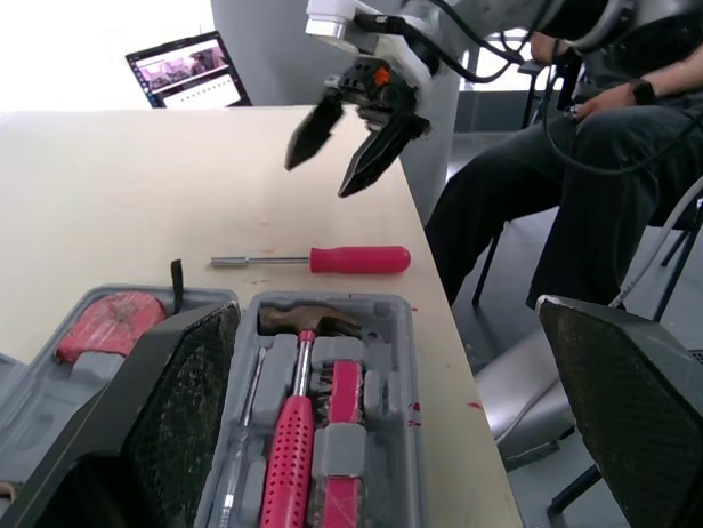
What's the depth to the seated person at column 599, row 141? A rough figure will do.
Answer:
33 in
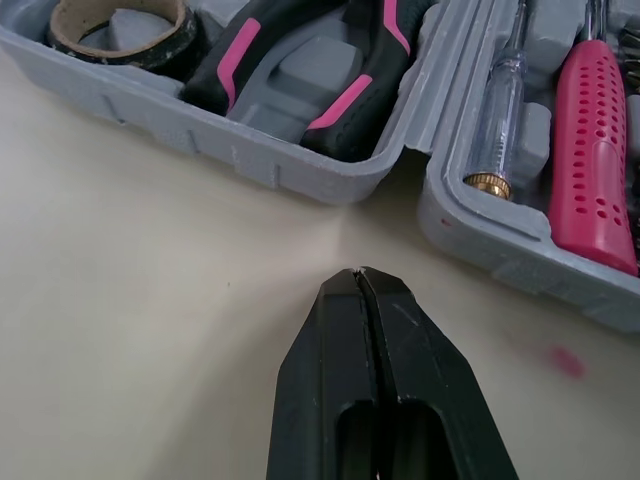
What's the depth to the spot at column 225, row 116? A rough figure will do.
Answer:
4 in
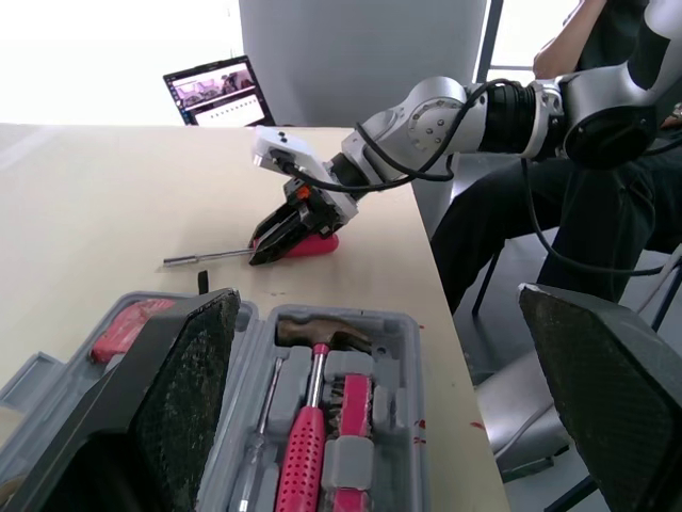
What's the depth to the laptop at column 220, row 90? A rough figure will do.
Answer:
40 in
